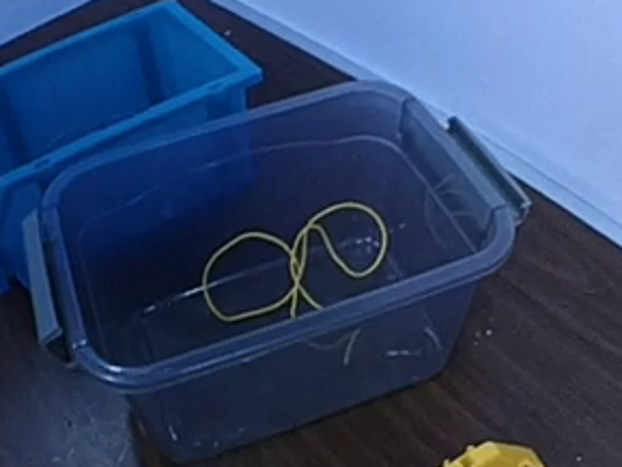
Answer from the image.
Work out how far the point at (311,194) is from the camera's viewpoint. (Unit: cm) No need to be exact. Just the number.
51
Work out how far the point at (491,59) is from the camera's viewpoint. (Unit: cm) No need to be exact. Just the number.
60
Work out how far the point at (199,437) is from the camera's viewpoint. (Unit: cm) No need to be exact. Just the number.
41
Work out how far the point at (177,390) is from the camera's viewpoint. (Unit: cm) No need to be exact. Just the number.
36
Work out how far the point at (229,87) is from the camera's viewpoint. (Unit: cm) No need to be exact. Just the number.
51
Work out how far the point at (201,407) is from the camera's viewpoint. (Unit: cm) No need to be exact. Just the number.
38
